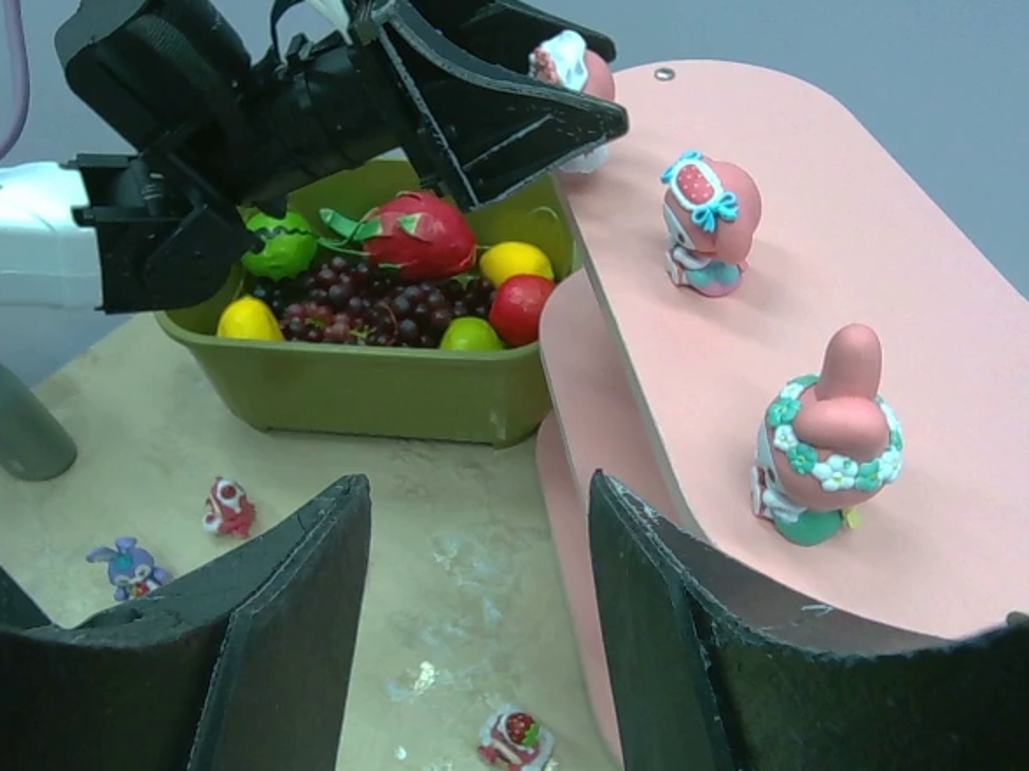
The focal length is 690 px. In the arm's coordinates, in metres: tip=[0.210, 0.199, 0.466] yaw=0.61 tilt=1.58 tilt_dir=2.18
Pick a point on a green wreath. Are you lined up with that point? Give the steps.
Green wreath: pixel (833, 474)
Where the gripper would land if lowered straight down: below the image
Gap right in the image ~ 0.104 m
Gap up in the image ~ 0.034 m
Image right, in the arm's axes = (cos(yaw), sin(yaw)) = (cos(0.61), sin(0.61)) = (0.820, 0.573)
Image up, in the arm's axes = (-sin(yaw), cos(yaw)) = (-0.573, 0.820)
Move = gap right * image right + gap up * image up = 0.104 * (0.820, 0.573) + 0.034 * (-0.573, 0.820) = (0.066, 0.087) m
New position = tip + move = (0.210, 0.199) + (0.066, 0.087) = (0.276, 0.286) m
Distance to move = sqrt(0.066**2 + 0.087**2) = 0.109 m
Lined up (within 0.02 m)? 0.109 >= 0.02, so no
